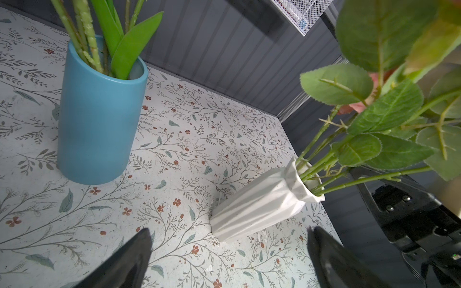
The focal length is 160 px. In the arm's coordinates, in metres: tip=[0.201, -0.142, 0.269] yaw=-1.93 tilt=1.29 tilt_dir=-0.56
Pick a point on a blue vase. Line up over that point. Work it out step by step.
Blue vase: at (101, 101)
Where the gripper would land: (135, 284)
Error right in the image ≈ -0.116 m
Error up in the image ≈ 0.125 m
Image right, in the arm's axes = (cos(yaw), sin(yaw)) = (cos(-1.93), sin(-1.93)) = (-0.352, -0.936)
Image up, in the arm's axes = (-sin(yaw), cos(yaw)) = (0.936, -0.352)
Move = error right · image right + error up · image up = -0.116 · (-0.352, -0.936) + 0.125 · (0.936, -0.352) = (0.158, 0.065) m
Goal = tip + move = (0.201, -0.142) + (0.158, 0.065) = (0.359, -0.077) m
Length of the move = √(0.158² + 0.065²) = 0.171 m
Lined up already (within 0.02 m)? 0.171 ≥ 0.02, so no
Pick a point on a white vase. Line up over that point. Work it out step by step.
White vase: at (272, 198)
Where the gripper would land: (135, 284)
Error right in the image ≈ 0.131 m
Error up in the image ≈ 0.087 m
Image right, in the arm's axes = (cos(yaw), sin(yaw)) = (cos(-1.93), sin(-1.93)) = (-0.352, -0.936)
Image up, in the arm's axes = (-sin(yaw), cos(yaw)) = (0.936, -0.352)
Move = error right · image right + error up · image up = 0.131 · (-0.352, -0.936) + 0.087 · (0.936, -0.352) = (0.035, -0.153) m
Goal = tip + move = (0.201, -0.142) + (0.035, -0.153) = (0.236, -0.295) m
Length of the move = √(0.035² + (-0.153)²) = 0.157 m
Lined up already (within 0.02 m)? 0.157 ≥ 0.02, so no
